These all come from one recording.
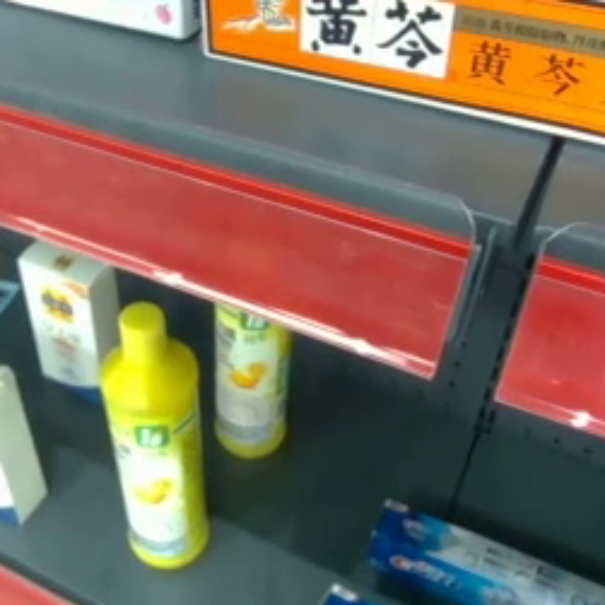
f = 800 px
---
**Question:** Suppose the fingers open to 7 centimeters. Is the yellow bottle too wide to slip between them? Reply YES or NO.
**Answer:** NO

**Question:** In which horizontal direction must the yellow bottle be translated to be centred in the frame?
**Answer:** right

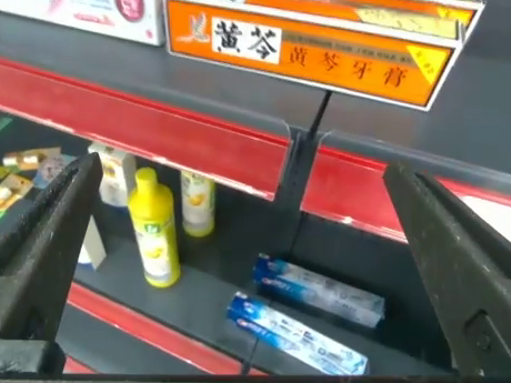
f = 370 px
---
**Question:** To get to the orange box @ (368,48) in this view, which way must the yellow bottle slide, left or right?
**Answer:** right

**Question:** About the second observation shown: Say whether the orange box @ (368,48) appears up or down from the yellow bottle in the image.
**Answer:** up

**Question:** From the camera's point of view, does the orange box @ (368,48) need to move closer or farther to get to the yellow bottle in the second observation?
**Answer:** farther

